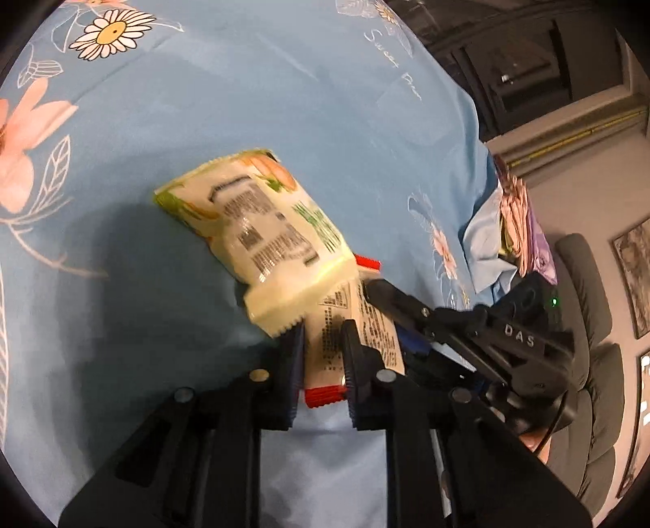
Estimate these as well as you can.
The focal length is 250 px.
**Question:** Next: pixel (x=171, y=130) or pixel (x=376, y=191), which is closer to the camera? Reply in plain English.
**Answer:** Pixel (x=171, y=130) sits closer.

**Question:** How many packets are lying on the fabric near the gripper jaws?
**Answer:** Two packets

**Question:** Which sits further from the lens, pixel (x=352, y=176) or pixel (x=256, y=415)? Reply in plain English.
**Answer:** pixel (x=352, y=176)

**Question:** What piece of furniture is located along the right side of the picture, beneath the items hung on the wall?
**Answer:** A grey sofa

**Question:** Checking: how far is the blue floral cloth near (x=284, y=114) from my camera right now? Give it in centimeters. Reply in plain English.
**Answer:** Around 18.2 cm.

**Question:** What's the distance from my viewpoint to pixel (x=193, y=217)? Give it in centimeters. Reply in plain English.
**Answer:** The depth is 8.9 cm.

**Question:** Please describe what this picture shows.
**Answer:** Black gripper jaws are positioned over snack-style packets lying on a blue, flower-patterned cloth, with a second robotic device, a grey sofa and a dark doorway or cabinet visible beyond.

